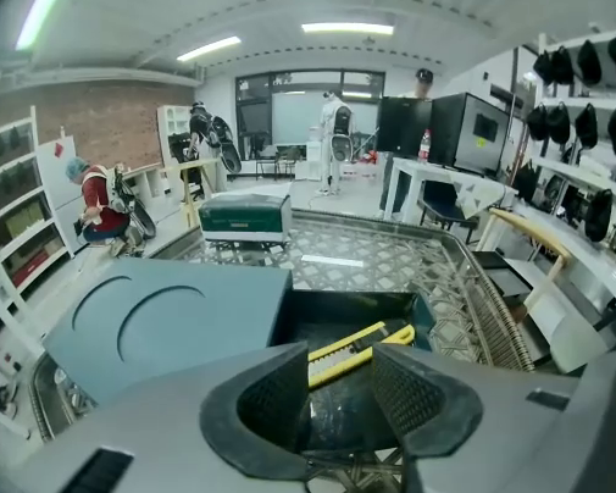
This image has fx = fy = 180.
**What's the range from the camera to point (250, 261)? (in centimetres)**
32.2 cm

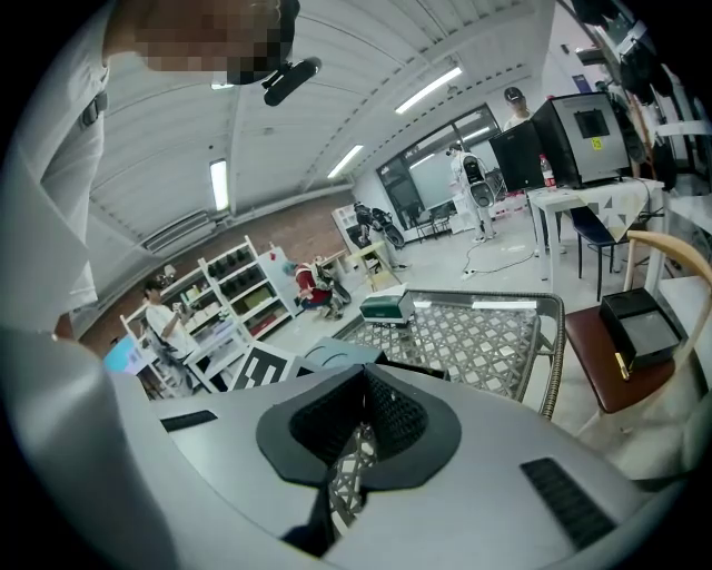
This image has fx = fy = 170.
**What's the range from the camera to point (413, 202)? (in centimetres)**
444.4 cm

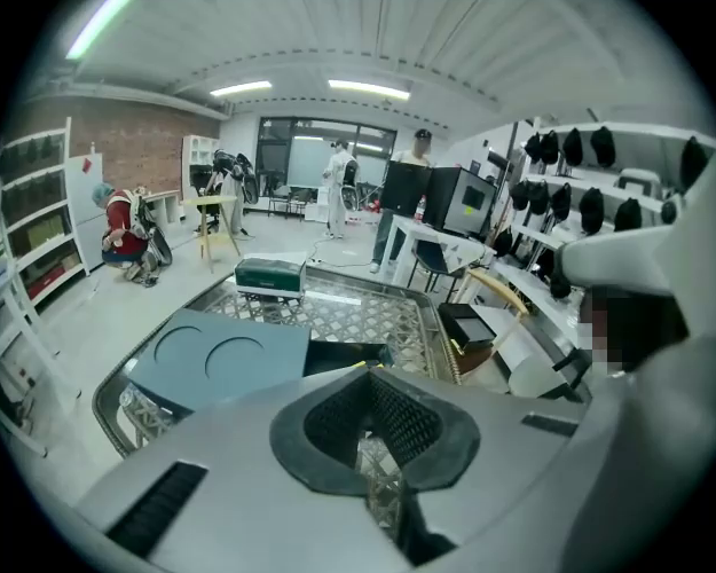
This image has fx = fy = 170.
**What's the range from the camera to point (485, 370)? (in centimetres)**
106.5 cm

